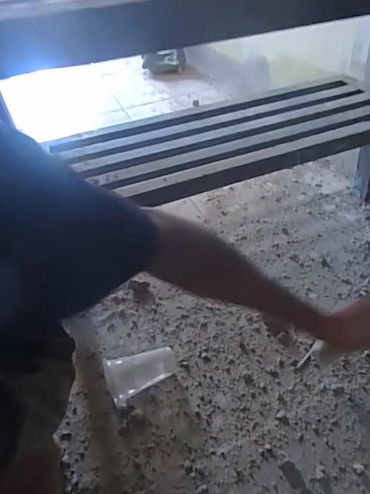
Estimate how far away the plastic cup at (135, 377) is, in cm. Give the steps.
Edges: (106, 384), (177, 369)
Actual span ≈ 10.7 cm
Span in the image = √((177 − 106)² + (384 − 369)²) = 73 px
Focal length ≈ 390 px
Depth = focal length × actual span / span in the image = 390 × 10.7 / 73 = 57.2 cm
